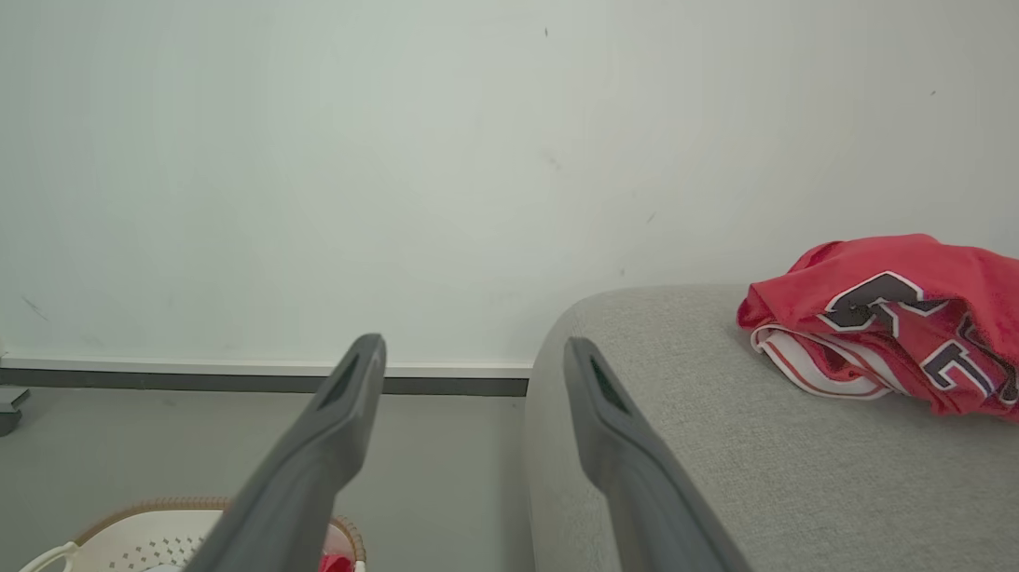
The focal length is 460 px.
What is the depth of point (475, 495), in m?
0.671
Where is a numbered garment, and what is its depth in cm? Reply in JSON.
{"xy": [911, 315], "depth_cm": 25.2}
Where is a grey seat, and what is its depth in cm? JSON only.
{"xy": [898, 510], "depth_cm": 22.8}
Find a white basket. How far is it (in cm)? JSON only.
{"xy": [148, 537], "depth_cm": 47.9}
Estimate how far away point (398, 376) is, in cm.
83.2
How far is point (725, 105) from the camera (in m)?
0.609
